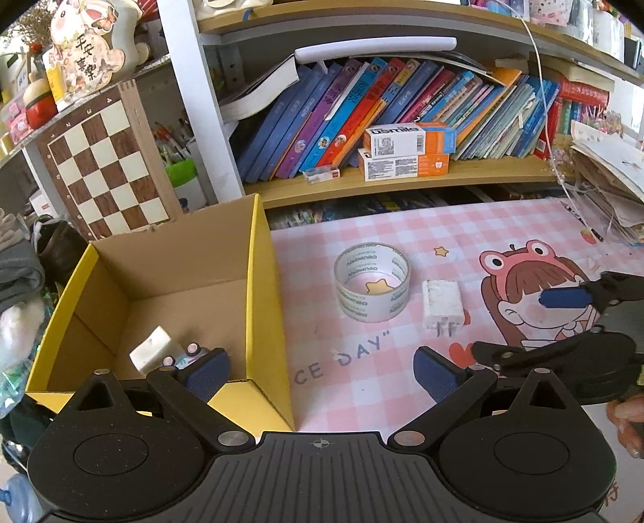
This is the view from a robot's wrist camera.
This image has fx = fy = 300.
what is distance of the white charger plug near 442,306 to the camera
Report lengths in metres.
The camera is 0.286 metres from the white charger plug near 442,306.
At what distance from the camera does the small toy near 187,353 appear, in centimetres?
Maybe 25.9 centimetres.
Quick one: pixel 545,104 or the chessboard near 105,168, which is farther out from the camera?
Farther: pixel 545,104
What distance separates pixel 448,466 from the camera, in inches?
Around 1.9 inches.
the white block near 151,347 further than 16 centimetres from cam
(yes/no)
Yes.
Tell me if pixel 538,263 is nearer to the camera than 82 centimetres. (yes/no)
Yes.
